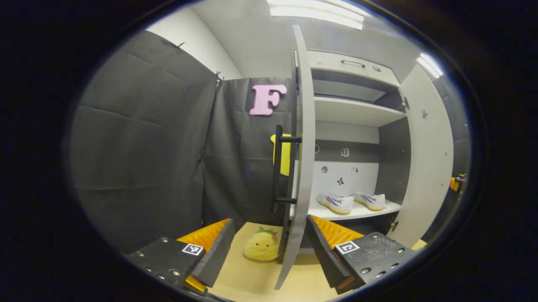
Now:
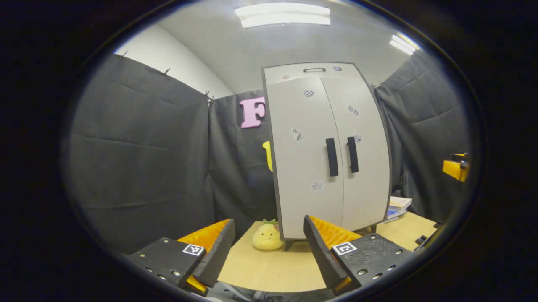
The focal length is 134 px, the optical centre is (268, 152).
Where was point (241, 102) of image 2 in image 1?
[254, 87]
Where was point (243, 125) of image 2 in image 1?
[251, 111]
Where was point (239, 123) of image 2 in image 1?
[248, 109]
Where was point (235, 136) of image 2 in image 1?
[240, 122]
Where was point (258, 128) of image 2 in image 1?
[268, 117]
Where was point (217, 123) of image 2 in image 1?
[223, 106]
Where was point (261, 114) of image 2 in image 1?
[275, 103]
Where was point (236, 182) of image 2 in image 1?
[232, 175]
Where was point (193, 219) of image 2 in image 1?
[177, 210]
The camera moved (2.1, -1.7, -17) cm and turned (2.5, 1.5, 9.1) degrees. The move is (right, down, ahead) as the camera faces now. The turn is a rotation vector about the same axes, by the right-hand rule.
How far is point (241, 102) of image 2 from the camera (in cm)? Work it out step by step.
Match in image 1: (254, 87)
Lens distortion: too large to triangulate
Estimated depth ≈ 134.3 cm
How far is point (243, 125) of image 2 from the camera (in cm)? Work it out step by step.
Match in image 1: (251, 111)
Lens distortion: too large to triangulate
Estimated depth ≈ 129.6 cm
